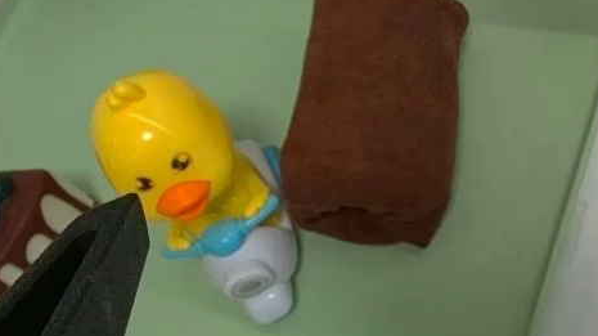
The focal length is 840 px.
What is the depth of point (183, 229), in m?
0.35
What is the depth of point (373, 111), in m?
0.34
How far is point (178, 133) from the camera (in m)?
0.31
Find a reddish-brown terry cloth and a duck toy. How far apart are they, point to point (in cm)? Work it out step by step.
Reddish-brown terry cloth: pixel (368, 152), depth ~ 33.8 cm
Duck toy: pixel (203, 178), depth ~ 31.8 cm
Difference in the image plane ~ 6.3 cm
Depth difference = 33.8 - 31.8 = 2.0 cm
Straight-line distance = sqrt(difference in the image plane**2 + depth difference**2) = sqrt(6.3**2 + 2.0**2) = 6.6 cm
